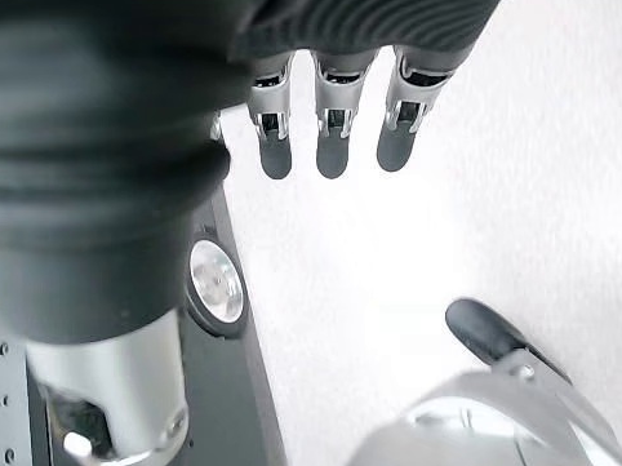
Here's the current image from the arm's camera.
Using depth, how far is the point at (x=489, y=230) from the point at (x=180, y=427) in cm?
62.5
Which of the point at (x=180, y=427) and the point at (x=149, y=245) is at the greater distance from the camera?
point at (x=180, y=427)
Range to the point at (x=489, y=230) in cm?
63.2
Give me the depth of the point at (x=416, y=87). (in cm)
13.9
How far is the point at (x=149, y=245) away from the point at (x=484, y=319) in cm?
59.3
What is the Euclidean distance between the point at (x=621, y=0) and the point at (x=421, y=309) in cm?
52.9
What's the distance from my viewpoint to the point at (x=484, y=319) in cm?
57.7
camera to the point at (x=621, y=0) distance pls
(in cm)
65.4
